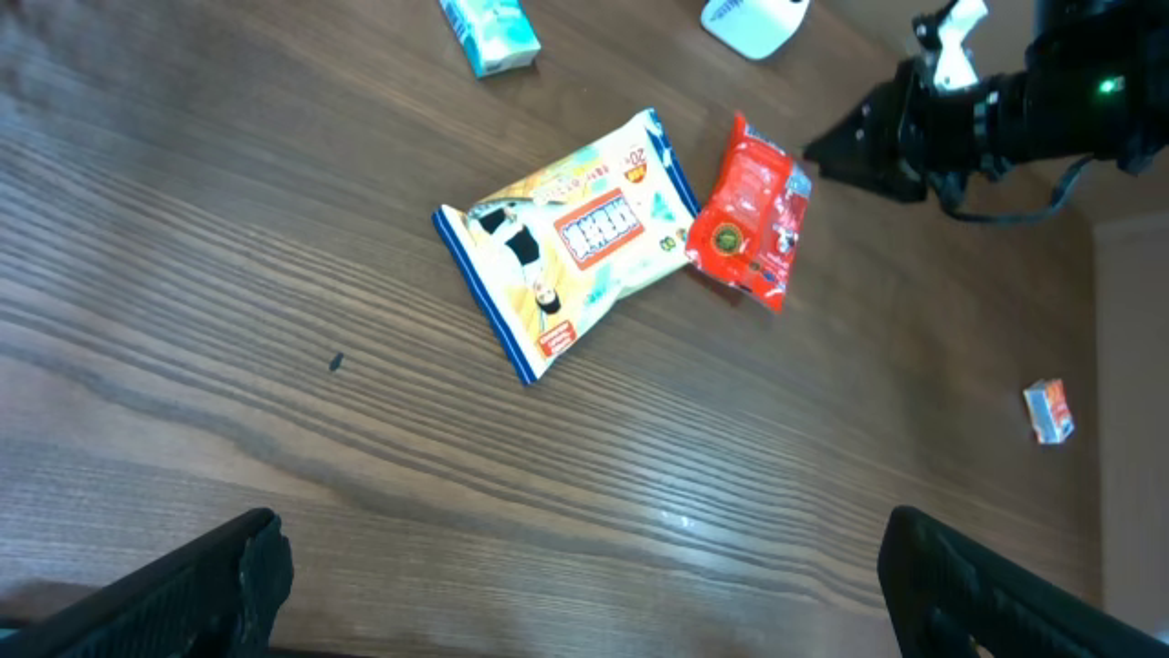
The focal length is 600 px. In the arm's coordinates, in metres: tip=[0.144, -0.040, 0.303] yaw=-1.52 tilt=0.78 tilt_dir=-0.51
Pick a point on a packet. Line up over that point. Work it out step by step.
Packet: pixel (570, 238)
Spot straight below the gripper: (346, 461)
Offset right in the image ≈ 0.140 m
Offset up in the image ≈ 0.161 m
Image right, in the arm's axes = (cos(yaw), sin(yaw)) = (cos(-1.52), sin(-1.52)) = (0.051, -0.999)
Image up, in the arm's axes = (-sin(yaw), cos(yaw)) = (0.999, 0.051)
Move = offset right * image right + offset up * image up = 0.140 * (0.051, -0.999) + 0.161 * (0.999, 0.051) = (0.168, -0.132) m
Goal = tip + move = (0.144, -0.040) + (0.168, -0.132) = (0.312, -0.172) m
Length of the move = sqrt(0.168^2 + (-0.132)^2) = 0.214 m
Lined up before moving (within 0.02 m)? 0.214 >= 0.02, so no
